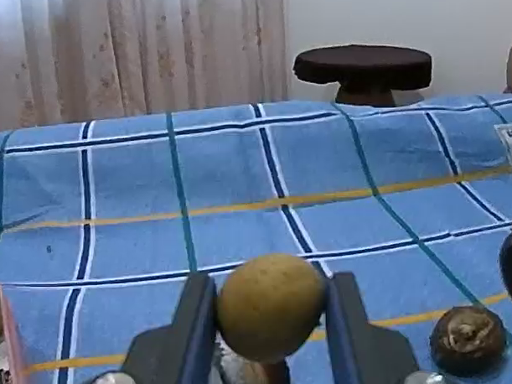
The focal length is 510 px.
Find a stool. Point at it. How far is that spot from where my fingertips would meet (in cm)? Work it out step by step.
Where the fingertips would meet: pixel (269, 293), depth ≈ 13.1 cm
Stool: pixel (366, 72), depth ≈ 204.3 cm
Ahead = object depth - fingertip depth = 204.3 - 13.1 = 191.2 cm
Right of the fingertips ≈ 39.1 cm
Down from the fingertips ≈ -38.8 cm
Straight-line distance = √(ahead² + right² + down²) = √(191.2² + 39.1² + (-38.8)²) = 199.0 cm
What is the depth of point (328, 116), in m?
0.447
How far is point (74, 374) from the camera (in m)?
0.231
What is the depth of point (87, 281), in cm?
31.4
